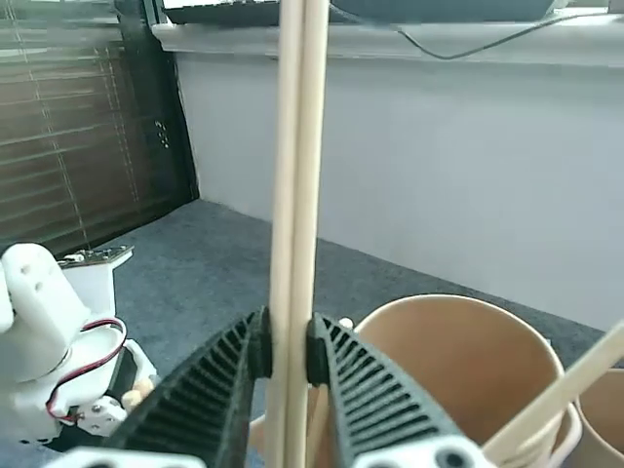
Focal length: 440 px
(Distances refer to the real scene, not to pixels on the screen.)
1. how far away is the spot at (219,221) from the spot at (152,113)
20.2 cm.
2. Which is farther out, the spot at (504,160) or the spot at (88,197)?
The spot at (88,197).
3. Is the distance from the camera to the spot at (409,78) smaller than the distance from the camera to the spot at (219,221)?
Yes.
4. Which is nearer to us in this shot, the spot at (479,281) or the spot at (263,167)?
The spot at (479,281).
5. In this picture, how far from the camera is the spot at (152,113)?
69.9 cm.
